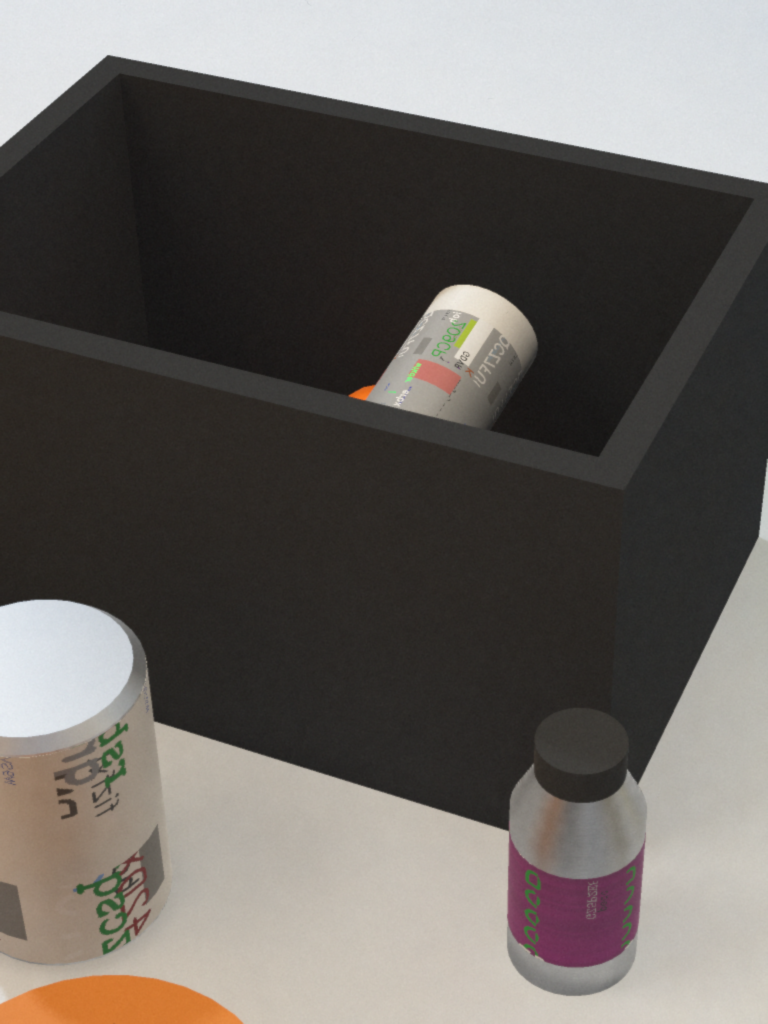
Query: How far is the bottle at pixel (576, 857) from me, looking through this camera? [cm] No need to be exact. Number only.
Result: 69
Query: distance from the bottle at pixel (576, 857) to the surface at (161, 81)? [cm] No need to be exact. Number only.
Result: 39
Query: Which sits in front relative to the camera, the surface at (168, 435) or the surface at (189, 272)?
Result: surface at (168, 435)
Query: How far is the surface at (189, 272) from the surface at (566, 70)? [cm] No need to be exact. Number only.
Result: 39
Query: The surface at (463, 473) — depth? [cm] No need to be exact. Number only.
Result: 70
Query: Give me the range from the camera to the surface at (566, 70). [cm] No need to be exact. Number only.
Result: 126
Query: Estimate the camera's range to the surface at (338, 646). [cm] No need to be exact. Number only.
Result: 77
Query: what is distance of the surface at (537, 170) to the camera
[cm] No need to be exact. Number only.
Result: 84
